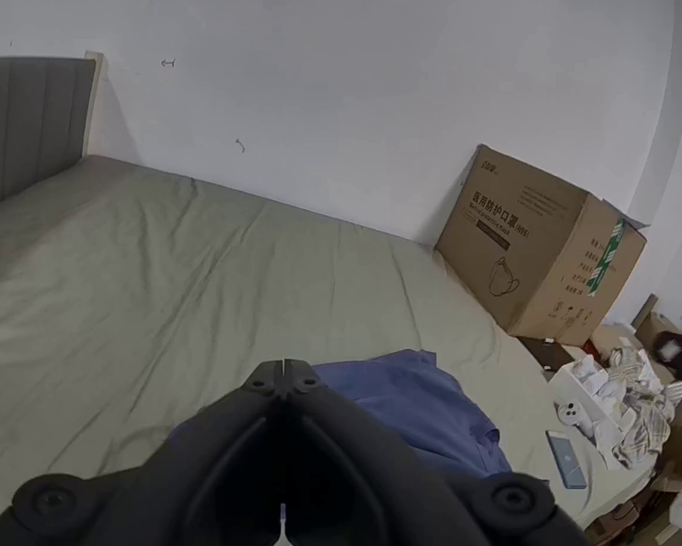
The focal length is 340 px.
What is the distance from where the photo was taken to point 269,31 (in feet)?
2.957

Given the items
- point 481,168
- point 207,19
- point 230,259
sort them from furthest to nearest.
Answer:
1. point 481,168
2. point 207,19
3. point 230,259

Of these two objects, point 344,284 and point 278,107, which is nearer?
point 344,284

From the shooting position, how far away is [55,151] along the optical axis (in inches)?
27.54

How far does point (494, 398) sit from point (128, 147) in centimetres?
135.5

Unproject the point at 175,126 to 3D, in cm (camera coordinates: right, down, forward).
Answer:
(-56.8, -50.6, 99.6)

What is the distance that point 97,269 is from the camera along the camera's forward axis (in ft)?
1.682

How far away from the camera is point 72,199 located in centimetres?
65.6

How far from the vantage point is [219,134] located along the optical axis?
3.441 ft

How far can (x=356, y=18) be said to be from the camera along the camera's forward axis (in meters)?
0.936

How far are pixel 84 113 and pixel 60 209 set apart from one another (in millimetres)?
483

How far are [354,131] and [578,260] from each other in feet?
2.900

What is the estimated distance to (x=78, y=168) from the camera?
80.7cm

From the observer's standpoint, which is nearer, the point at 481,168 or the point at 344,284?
the point at 344,284

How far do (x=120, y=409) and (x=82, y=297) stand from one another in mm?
229

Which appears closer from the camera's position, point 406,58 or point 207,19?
point 207,19

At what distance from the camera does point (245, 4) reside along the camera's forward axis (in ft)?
2.724

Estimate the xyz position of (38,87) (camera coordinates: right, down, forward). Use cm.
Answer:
(-74.4, -44.7, 50.6)

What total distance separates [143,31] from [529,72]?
5.081ft

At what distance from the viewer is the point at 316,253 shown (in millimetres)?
954

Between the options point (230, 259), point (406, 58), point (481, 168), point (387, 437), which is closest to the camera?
point (387, 437)

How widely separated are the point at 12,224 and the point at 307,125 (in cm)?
96.4

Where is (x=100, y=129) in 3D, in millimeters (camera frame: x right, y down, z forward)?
(-861, -504, 920)
